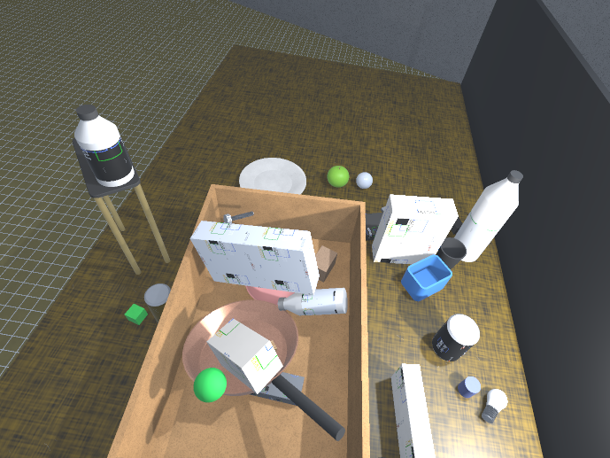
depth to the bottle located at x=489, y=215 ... 88.9 centimetres
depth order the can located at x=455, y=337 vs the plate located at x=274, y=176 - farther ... The plate
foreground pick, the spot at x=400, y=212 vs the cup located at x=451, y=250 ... The spot at x=400, y=212
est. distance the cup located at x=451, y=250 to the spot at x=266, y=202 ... 54.5 centimetres
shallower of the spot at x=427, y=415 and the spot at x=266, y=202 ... The spot at x=427, y=415
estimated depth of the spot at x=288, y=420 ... 75.9 centimetres
